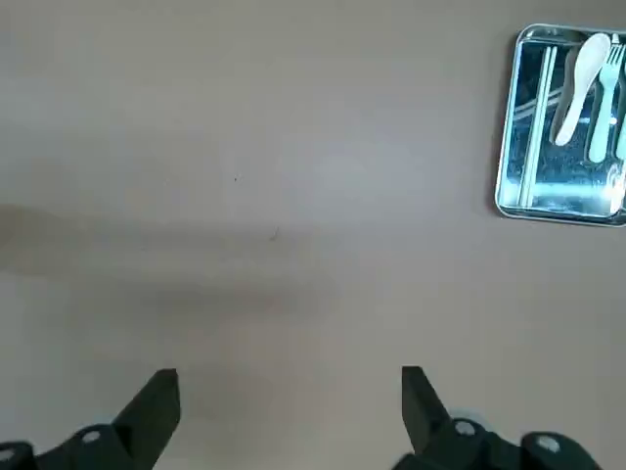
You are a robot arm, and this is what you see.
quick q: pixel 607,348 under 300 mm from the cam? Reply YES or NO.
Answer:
NO
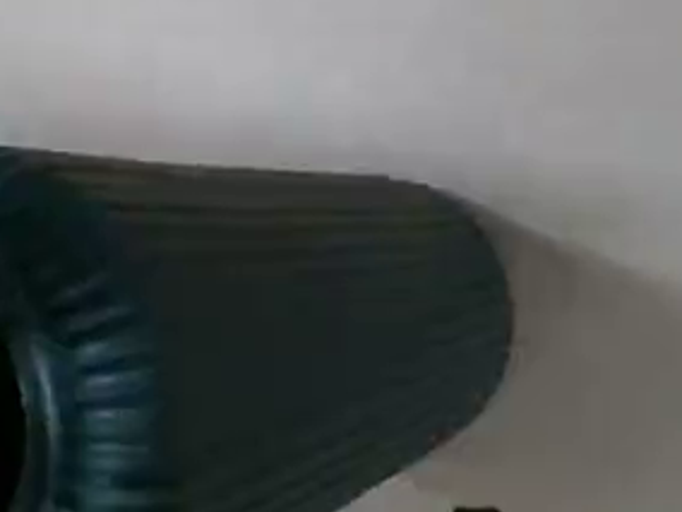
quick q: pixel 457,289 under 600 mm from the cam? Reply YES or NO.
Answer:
YES
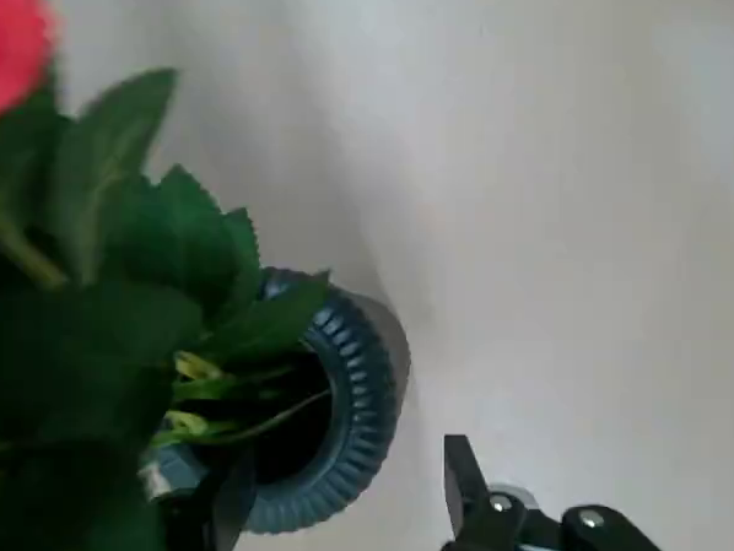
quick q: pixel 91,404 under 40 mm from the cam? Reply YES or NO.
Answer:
NO
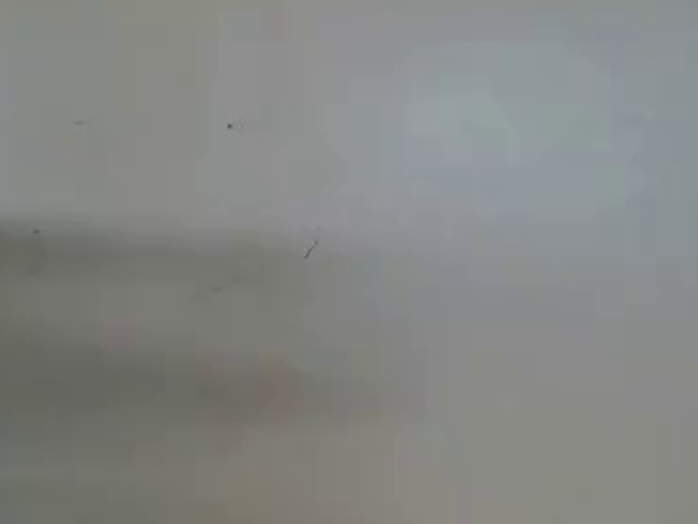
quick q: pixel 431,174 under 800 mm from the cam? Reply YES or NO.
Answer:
YES
